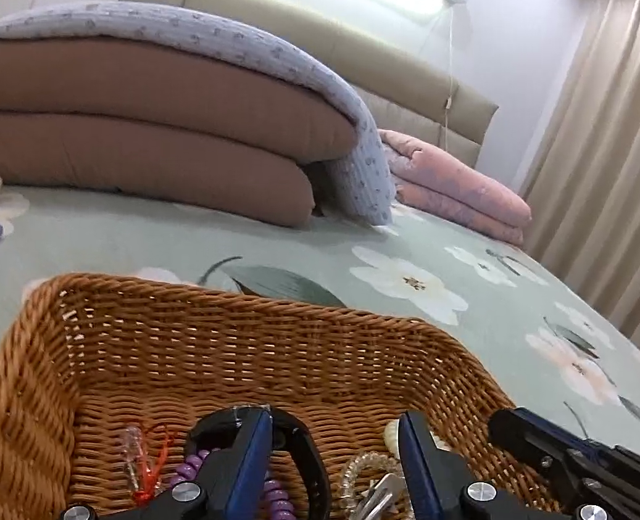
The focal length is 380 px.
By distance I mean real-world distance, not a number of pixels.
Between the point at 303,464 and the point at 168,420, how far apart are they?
0.275ft

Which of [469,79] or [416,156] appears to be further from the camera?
[469,79]

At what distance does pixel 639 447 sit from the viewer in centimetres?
32.9

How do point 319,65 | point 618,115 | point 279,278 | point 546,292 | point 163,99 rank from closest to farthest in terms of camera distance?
point 279,278
point 163,99
point 319,65
point 546,292
point 618,115

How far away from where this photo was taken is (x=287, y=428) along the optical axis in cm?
15.3

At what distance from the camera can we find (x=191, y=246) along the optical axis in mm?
414

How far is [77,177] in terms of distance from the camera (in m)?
0.438

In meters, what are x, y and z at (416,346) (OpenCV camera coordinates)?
(0.072, 0.063, 0.271)

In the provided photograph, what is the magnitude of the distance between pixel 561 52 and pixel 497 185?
4.786 ft

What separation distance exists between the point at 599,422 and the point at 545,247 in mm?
1765

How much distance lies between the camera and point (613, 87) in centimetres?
145.6

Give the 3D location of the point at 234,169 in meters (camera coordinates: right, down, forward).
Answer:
(-0.121, -0.131, 0.526)

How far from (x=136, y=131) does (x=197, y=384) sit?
39.6 centimetres

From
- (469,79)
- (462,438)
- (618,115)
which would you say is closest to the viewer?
(462,438)

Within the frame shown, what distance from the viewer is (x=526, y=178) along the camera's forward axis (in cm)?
210.5

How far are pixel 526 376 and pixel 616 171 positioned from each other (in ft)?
5.677

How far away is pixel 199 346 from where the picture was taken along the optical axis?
8.30 inches

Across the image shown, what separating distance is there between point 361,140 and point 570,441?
0.558 m

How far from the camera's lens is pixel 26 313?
141mm

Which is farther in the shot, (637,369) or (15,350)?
(637,369)

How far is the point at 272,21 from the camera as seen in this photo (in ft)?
4.424

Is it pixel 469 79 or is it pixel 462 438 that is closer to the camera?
pixel 462 438

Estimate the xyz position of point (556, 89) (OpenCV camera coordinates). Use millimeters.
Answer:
(1465, -1165, 1926)
